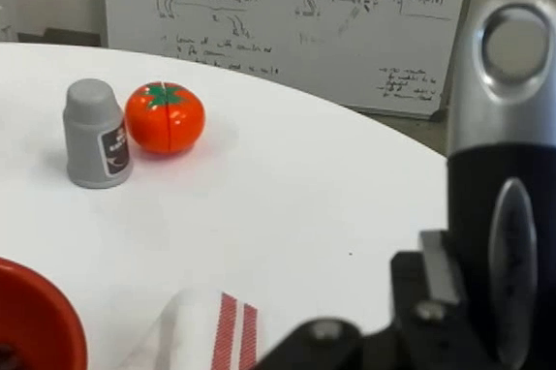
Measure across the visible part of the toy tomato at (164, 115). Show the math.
Real span ≈ 5.6 cm
Edge pixels: (164, 82), (164, 153)
Span in the image = 153 - 82 = 71 px
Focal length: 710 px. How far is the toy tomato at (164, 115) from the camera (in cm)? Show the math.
Depth = focal length · real span / span in the image = 710 · 5.6 / 71 = 56.0 cm
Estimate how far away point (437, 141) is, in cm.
214.4
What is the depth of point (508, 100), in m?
0.150
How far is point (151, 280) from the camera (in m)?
0.463
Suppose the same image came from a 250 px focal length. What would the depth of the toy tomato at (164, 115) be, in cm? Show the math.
Depth = focal length · real span / span in the image = 250 · 5.6 / 71 = 19.7 cm
